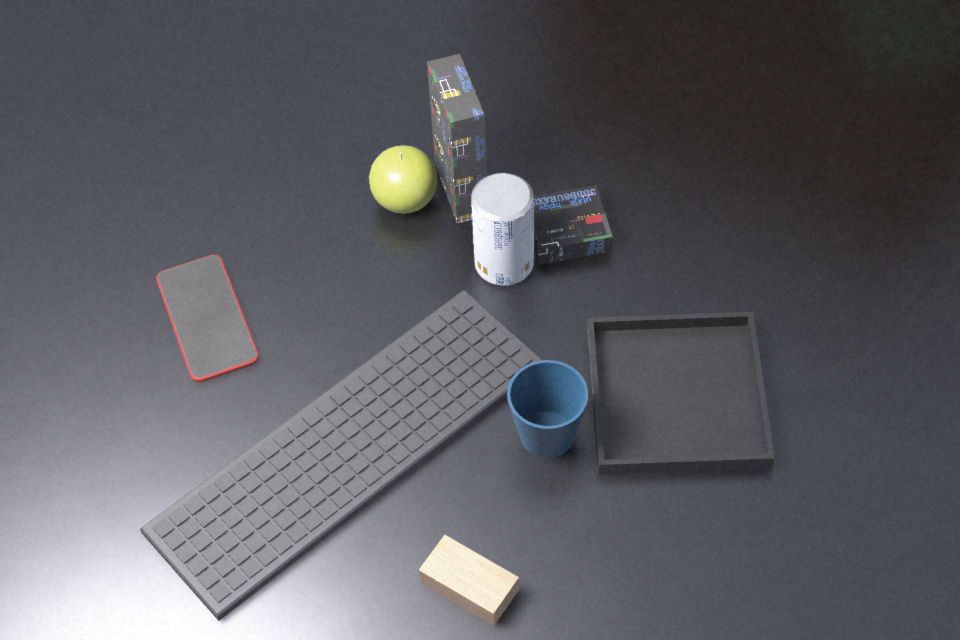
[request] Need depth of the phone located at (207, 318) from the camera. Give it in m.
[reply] Around 1.81 m.
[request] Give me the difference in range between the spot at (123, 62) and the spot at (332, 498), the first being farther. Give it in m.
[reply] Around 0.38 m.
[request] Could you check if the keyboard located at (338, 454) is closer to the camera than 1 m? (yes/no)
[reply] No.
